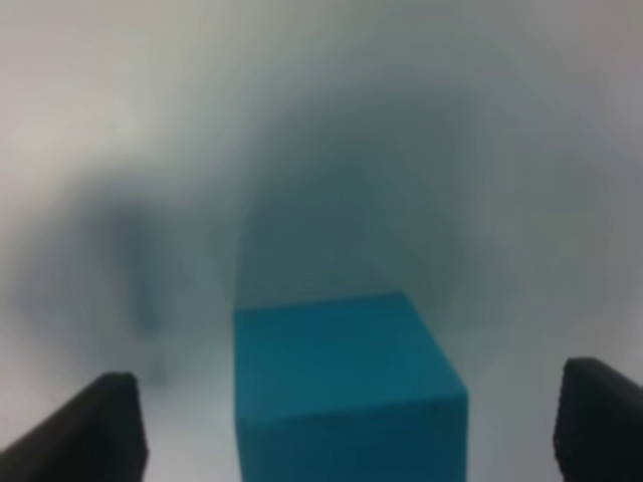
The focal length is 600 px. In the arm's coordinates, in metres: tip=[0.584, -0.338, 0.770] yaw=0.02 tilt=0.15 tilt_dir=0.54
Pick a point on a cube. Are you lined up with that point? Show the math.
Cube: at (347, 386)
Where the gripper would land: (342, 400)
Error right in the picture ≈ -0.002 m
Error up in the picture ≈ 0.014 m
Picture right, in the arm's axes = (cos(yaw), sin(yaw)) = (cos(0.02), sin(0.02)) = (1.000, 0.020)
Picture up, in the arm's axes = (-sin(yaw), cos(yaw)) = (-0.020, 1.000)
Move = error right × picture right + error up × picture up = -0.002 × (1.000, 0.020) + 0.014 × (-0.020, 1.000) = (-0.002, 0.014) m
New position = tip + move = (0.584, -0.338) + (-0.002, 0.014) = (0.582, -0.324) m
Length of the move = √((-0.002)² + 0.014²) = 0.014 m
Lined up (within 0.02 m)? 0.014 < 0.02, so yes
